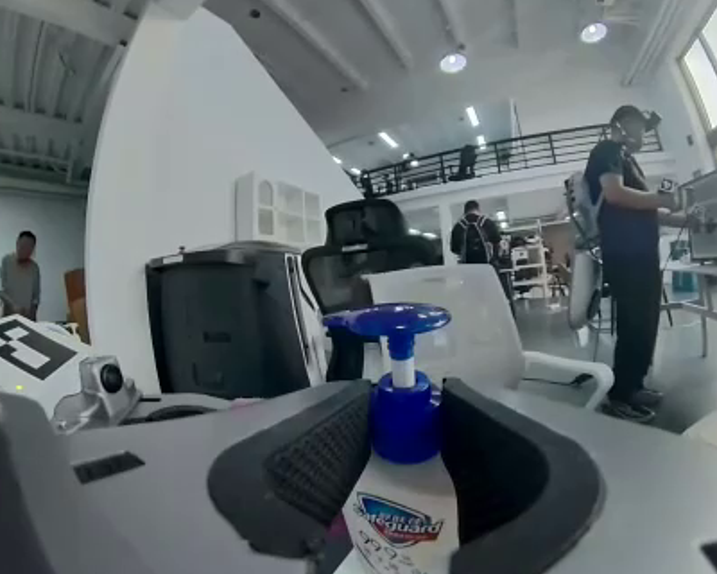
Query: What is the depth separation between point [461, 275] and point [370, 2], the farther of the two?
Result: It's 8.4 ft farther away.
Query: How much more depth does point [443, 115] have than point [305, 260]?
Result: My estimate is 14.4 ft.
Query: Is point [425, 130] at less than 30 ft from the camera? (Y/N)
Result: Y
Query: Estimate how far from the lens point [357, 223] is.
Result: 3.0 ft or so.
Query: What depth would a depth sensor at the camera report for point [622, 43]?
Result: Point [622, 43] sits about 8.1 ft away.
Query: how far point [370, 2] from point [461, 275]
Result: ~18.8 ft
